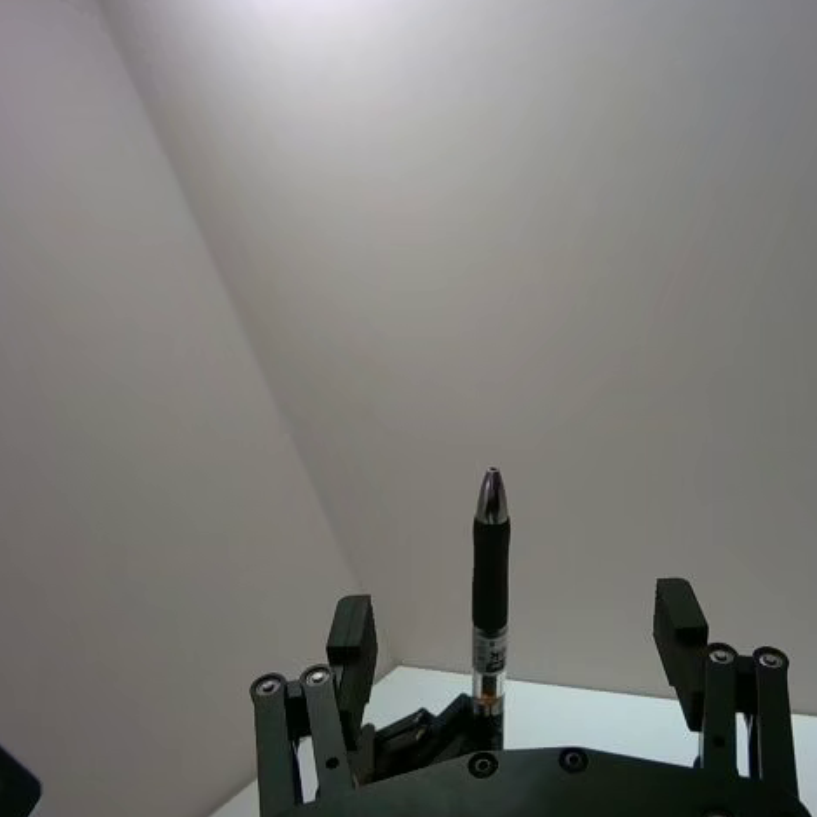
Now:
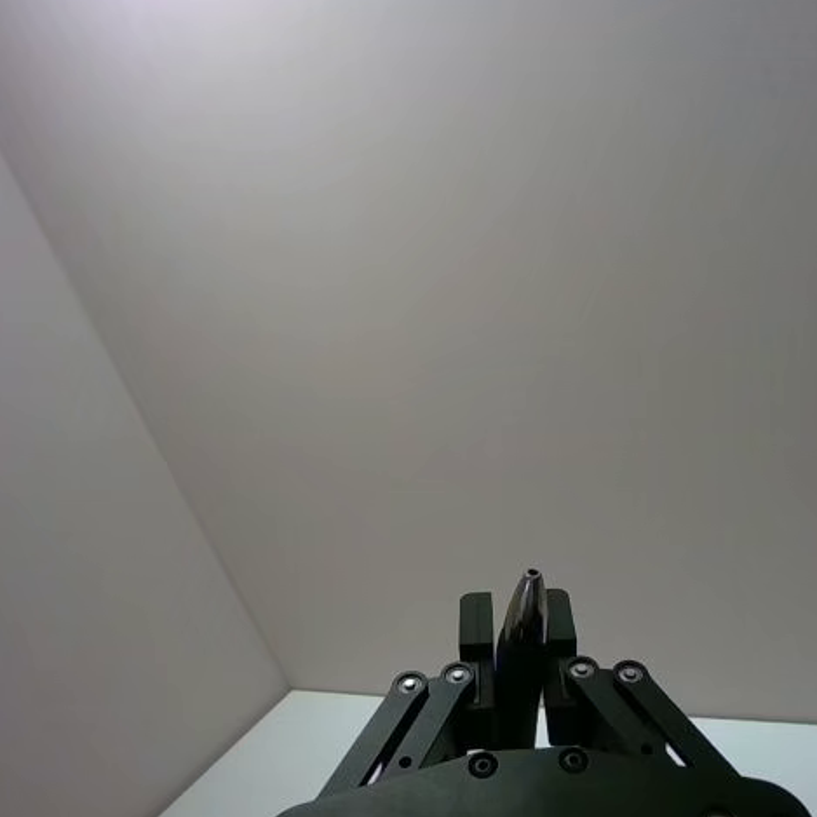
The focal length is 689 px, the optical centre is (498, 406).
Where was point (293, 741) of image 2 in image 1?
[396, 707]
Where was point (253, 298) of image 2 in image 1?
[373, 307]
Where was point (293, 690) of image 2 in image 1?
[399, 665]
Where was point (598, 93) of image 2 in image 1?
[665, 119]
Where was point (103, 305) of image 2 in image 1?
[252, 314]
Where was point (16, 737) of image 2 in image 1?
[172, 673]
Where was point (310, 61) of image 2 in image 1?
[423, 102]
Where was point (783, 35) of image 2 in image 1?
out of view
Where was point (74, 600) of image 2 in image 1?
[219, 563]
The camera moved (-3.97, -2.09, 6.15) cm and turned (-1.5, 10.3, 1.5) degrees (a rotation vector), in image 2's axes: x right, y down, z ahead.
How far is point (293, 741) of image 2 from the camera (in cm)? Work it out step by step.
Match in image 1: (396, 707)
Lens distortion: small
With the camera's turn undone = (396, 707) rotated by (1.5, -10.3, -1.5) degrees = (275, 702)
Disparity in y = 702 - 741 = -39 px
Pixels from centre = 702 - 406 = 296 px
Depth = (focal length * move down - pixels from centre * move ahead) / disparity = (689 * (-2.09) - 296 * 6.15) / (-39) = (-1440.01 - 1820.4) / (-39) = -3260.41 / (-39) = 83.6 cm
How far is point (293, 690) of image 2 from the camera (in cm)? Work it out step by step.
Match in image 1: (399, 665)
Lens distortion: small
With the camera's turn undone = (399, 665) rotated by (1.5, -10.3, -1.5) degrees = (276, 659)
Disparity in y = 659 - 690 = -31 px
Pixels from centre = 659 - 406 = 253 px
Depth = (focal length * move down - pixels from centre * move ahead) / disparity = (689 * (-2.09) - 253 * 6.15) / (-31) = (-1440.01 - 1555.95) / (-31) = -2995.96 / (-31) = 96.6 cm
